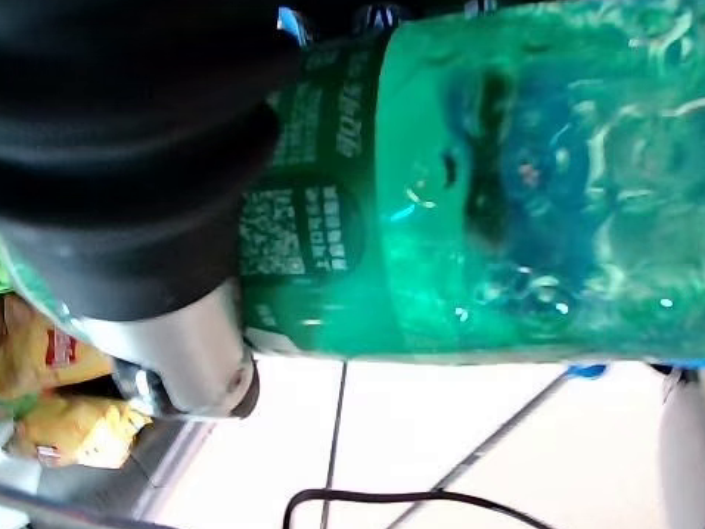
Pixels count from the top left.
How far off is the point at x=345, y=165 from whoever took this picture?
A: 4 centimetres
B: 6 centimetres
C: 10 centimetres
=> C
Check whether the distance from the camera to the point at x=121, y=344 is below 13 centimetres.
A: Yes
B: No
=> A
What's the 3D distance the point at x=121, y=344 to the point at x=636, y=335?
A: 10 centimetres
B: 5 centimetres
C: 18 centimetres
D: 33 centimetres
=> A
how far away is the point at x=276, y=159 from the camera in this shot
A: 10 centimetres
B: 5 centimetres
=> A
Depth to the point at x=325, y=75, please.
A: 19 centimetres
B: 10 centimetres
=> B
